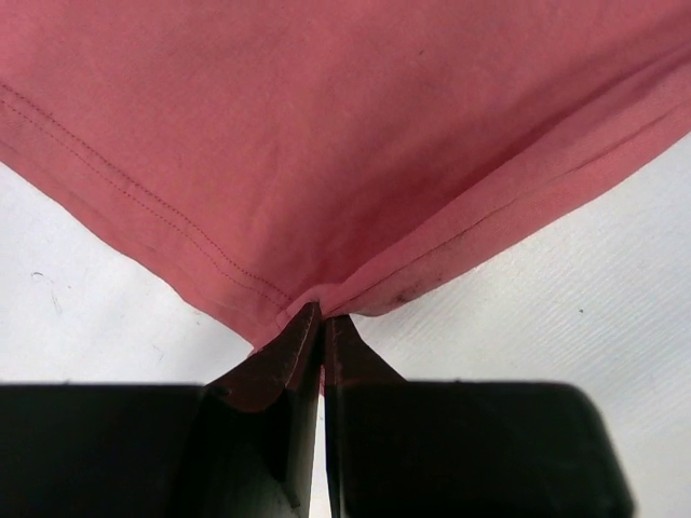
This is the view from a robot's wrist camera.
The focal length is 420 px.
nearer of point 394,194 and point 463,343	point 394,194
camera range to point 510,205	15.8 centimeters
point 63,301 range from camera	20.0 centimeters
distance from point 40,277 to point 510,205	21.0 centimeters
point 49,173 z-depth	17.7 centimeters
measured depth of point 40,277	19.6 centimeters
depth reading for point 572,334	19.3 centimeters
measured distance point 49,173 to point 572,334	24.1 centimeters
